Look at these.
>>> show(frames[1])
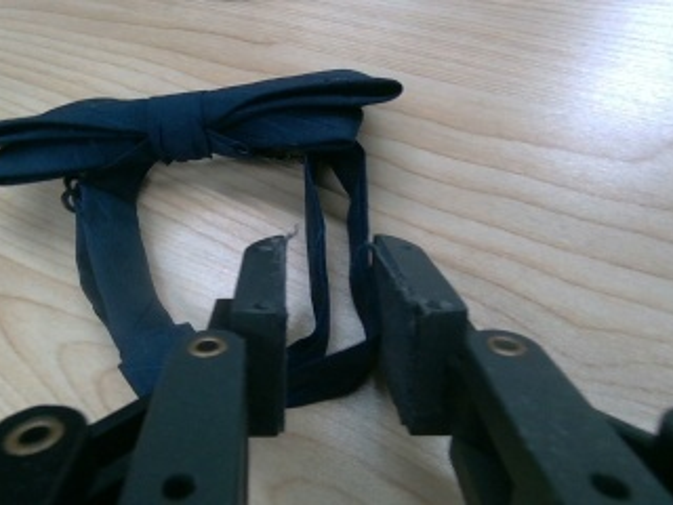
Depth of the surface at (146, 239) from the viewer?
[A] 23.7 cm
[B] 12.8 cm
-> B
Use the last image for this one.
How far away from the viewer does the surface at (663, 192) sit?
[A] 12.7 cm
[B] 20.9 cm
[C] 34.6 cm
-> A
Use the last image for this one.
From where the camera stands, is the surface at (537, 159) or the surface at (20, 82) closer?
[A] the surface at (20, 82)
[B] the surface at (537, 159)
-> B
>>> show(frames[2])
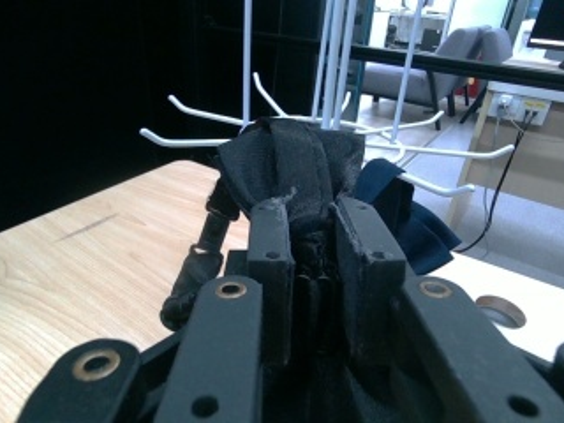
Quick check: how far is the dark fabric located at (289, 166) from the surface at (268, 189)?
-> 0.9 cm
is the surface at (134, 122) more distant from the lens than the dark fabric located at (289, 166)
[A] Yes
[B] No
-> A
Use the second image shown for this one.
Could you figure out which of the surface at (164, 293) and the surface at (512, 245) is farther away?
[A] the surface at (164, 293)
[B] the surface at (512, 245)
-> B
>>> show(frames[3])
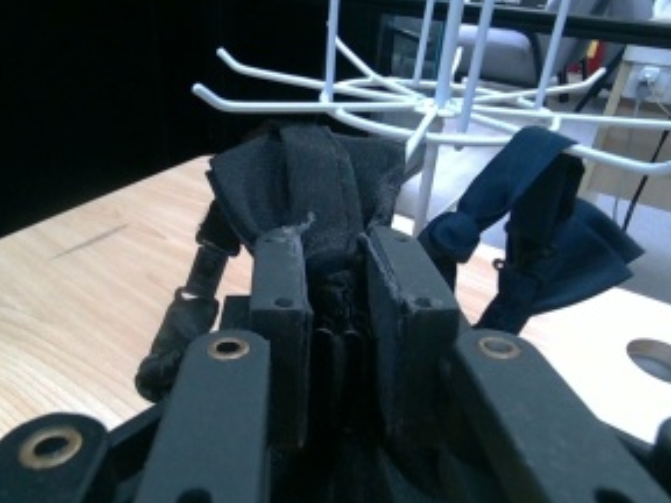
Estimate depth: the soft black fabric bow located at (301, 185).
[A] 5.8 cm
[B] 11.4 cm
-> B
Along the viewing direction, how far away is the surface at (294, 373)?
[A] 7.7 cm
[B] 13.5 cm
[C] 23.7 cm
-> A
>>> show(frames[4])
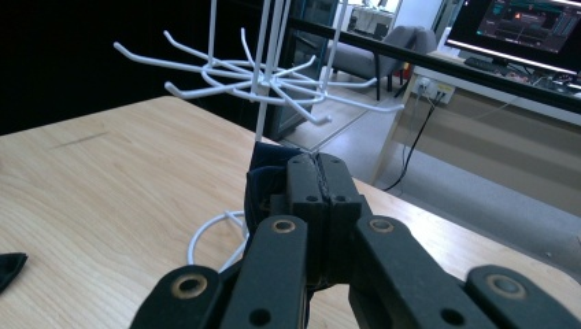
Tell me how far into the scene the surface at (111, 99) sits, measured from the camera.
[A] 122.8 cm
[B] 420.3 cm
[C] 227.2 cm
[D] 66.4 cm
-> A
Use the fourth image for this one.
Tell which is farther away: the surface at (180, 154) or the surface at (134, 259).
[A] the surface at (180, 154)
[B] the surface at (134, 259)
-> A
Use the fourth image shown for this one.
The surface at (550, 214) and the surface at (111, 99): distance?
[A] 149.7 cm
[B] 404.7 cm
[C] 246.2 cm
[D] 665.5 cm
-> C
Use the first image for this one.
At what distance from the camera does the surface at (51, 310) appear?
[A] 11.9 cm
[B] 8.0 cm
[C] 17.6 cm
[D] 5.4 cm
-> A
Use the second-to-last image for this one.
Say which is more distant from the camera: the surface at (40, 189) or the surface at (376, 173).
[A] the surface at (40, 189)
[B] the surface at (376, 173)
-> A
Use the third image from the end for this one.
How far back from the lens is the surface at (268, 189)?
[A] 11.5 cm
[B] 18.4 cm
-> A
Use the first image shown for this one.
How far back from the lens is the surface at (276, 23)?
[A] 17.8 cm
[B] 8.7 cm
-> A
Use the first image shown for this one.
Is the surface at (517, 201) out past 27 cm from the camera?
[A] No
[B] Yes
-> A
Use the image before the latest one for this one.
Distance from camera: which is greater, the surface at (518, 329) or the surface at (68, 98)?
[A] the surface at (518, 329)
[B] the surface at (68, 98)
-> B
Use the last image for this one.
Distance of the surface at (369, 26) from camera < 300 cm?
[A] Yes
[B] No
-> B
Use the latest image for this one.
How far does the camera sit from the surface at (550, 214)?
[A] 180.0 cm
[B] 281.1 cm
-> A
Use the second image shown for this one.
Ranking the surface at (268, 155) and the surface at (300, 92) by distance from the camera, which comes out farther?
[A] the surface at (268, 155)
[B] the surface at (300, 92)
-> B
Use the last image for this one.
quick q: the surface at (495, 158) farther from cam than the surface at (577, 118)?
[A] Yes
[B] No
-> A
